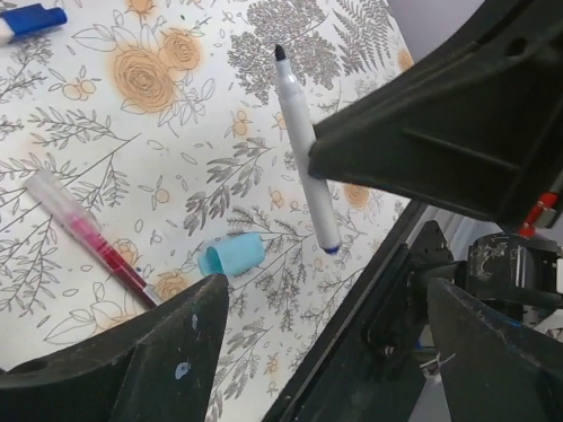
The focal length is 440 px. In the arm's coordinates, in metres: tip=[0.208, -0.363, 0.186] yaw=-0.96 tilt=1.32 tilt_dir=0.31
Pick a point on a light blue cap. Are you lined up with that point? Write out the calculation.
Light blue cap: pixel (230, 256)
Where the gripper would land if lowered straight down: (112, 318)
Error right in the picture ≈ 0.062 m
Error up in the picture ≈ 0.045 m
Picture right, in the arm's axes = (cos(yaw), sin(yaw)) = (cos(-0.96), sin(-0.96)) = (0.574, -0.819)
Picture up, in the arm's axes = (-sin(yaw), cos(yaw)) = (0.819, 0.574)
Move = error right · picture right + error up · picture up = 0.062 · (0.574, -0.819) + 0.045 · (0.819, 0.574) = (0.072, -0.025) m
Target = tip + move = (0.208, -0.363) + (0.072, -0.025) = (0.280, -0.388) m
Length of the move = √(0.072² + (-0.025)²) = 0.076 m
Lined up (within 0.02 m)? 0.076 ≥ 0.02, so no
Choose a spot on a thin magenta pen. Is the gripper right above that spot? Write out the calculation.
Thin magenta pen: pixel (44, 188)
Where the gripper would land if lowered straight down: (112, 318)
Error right in the picture ≈ -0.049 m
Error up in the picture ≈ 0.060 m
Picture right, in the arm's axes = (cos(yaw), sin(yaw)) = (cos(-0.96), sin(-0.96)) = (0.574, -0.819)
Picture up, in the arm's axes = (-sin(yaw), cos(yaw)) = (0.819, 0.574)
Move = error right · picture right + error up · picture up = -0.049 · (0.574, -0.819) + 0.060 · (0.819, 0.574) = (0.021, 0.075) m
Target = tip + move = (0.208, -0.363) + (0.021, 0.075) = (0.229, -0.288) m
Length of the move = √(0.021² + 0.075²) = 0.078 m
Lined up (within 0.02 m)? 0.078 ≥ 0.02, so no
